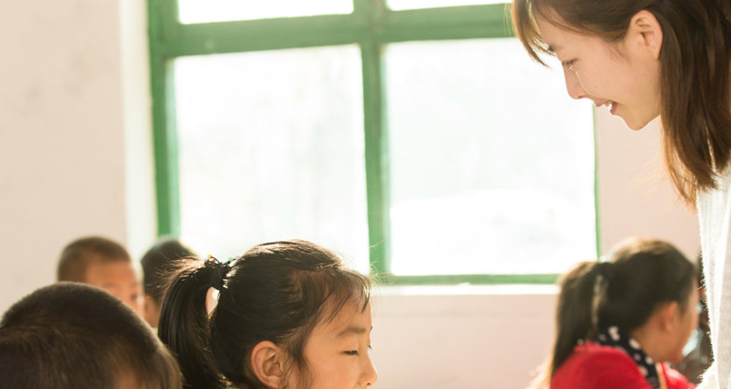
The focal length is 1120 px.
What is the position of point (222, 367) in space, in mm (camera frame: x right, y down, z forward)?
(-186, 226, 1462)

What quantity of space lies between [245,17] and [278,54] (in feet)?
0.55

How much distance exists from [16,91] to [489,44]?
1.59m

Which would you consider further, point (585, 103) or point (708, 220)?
point (585, 103)

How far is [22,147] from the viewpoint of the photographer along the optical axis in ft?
12.4

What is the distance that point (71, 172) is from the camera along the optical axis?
3742 millimetres

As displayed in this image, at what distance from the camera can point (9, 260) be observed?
3.80m

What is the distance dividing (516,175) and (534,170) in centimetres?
6

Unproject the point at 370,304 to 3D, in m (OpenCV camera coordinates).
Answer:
(0.01, 0.15, 1.54)

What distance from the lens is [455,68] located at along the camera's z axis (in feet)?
11.8

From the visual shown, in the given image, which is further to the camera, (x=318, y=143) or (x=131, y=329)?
(x=318, y=143)

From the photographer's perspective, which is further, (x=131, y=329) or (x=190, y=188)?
(x=190, y=188)

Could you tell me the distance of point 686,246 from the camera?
3162 mm

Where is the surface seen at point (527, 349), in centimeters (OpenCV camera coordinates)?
(49, 47, 336)

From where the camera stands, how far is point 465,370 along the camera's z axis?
11.3 feet

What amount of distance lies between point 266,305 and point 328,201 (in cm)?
226

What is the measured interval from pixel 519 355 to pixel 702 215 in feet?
6.95

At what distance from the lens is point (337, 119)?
3693 mm

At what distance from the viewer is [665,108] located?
1.20 m

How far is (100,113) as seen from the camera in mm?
3721

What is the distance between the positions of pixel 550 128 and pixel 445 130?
0.34m
